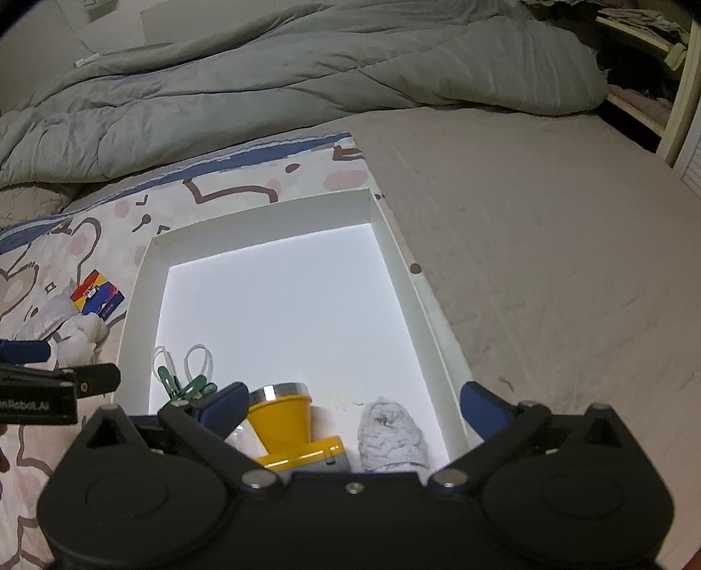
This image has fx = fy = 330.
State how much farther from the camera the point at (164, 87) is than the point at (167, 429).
46.8 cm
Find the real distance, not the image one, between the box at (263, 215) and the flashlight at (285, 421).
24.1 cm
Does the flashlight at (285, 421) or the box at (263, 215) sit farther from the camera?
the box
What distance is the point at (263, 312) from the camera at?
31.6 cm
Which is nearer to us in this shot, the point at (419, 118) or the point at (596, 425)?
the point at (596, 425)
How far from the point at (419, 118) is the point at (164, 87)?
60.4 cm
